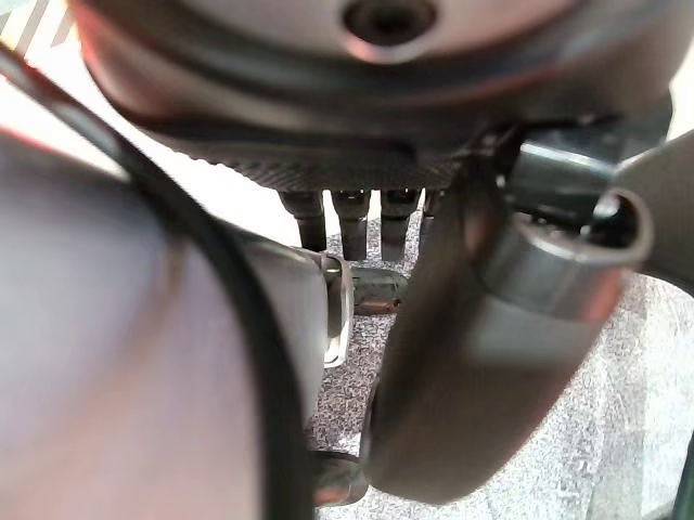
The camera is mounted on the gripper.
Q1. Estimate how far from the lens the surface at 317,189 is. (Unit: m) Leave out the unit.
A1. 0.086

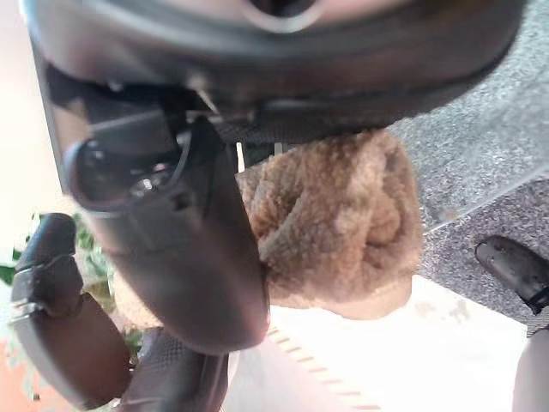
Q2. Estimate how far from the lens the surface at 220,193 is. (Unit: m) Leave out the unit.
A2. 0.066

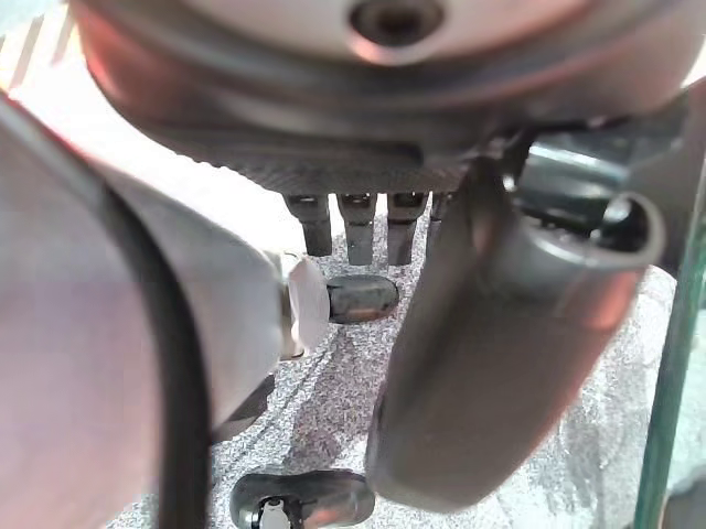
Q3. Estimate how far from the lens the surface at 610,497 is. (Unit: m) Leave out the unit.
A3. 0.547

